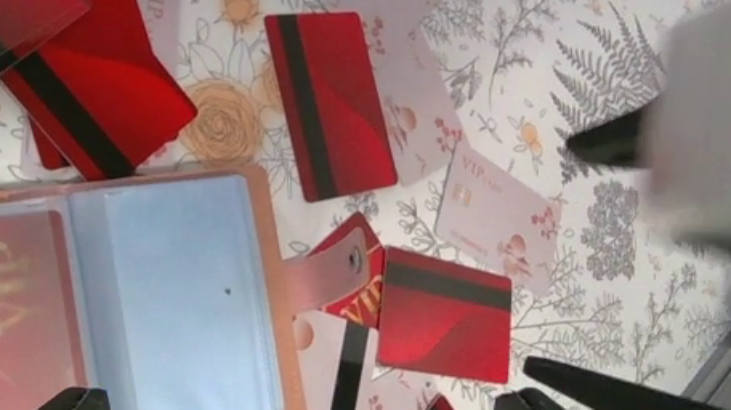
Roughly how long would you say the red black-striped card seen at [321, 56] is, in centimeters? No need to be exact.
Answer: It's about 8cm long.
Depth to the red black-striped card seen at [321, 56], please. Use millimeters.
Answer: Looks like 319mm.
